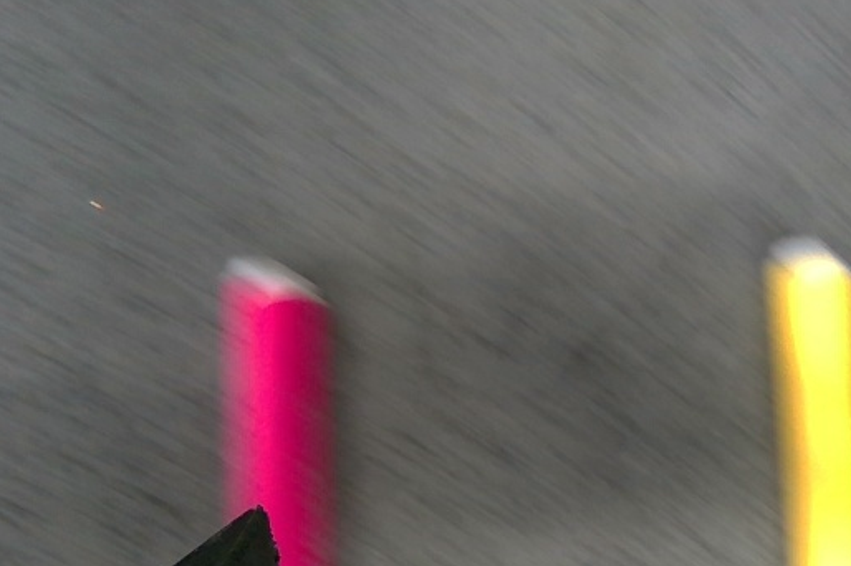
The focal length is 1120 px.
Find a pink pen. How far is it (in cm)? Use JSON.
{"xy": [280, 465], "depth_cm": 24.5}
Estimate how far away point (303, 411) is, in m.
0.248
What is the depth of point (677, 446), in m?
0.248
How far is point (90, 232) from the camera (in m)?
0.258
